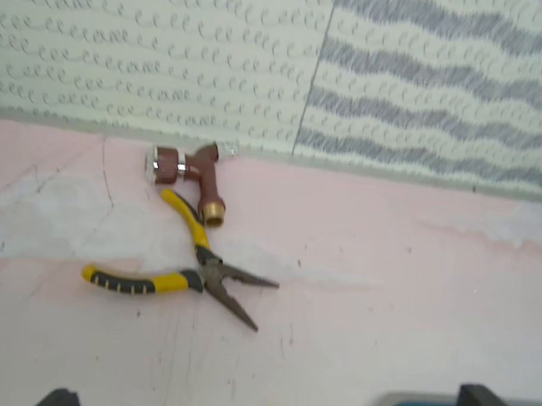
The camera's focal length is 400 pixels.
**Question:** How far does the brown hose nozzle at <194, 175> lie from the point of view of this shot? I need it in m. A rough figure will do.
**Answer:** That's 0.41 m.

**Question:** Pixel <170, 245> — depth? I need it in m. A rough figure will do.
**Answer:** Roughly 0.37 m from the viewpoint.

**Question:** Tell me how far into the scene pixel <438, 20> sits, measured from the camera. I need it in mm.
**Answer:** 387 mm.

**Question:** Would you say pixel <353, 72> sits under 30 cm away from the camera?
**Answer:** no

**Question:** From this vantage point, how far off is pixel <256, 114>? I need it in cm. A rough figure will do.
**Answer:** About 45 cm.

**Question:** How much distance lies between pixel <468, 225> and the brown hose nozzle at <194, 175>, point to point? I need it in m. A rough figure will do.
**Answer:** Best guess: 0.32 m.

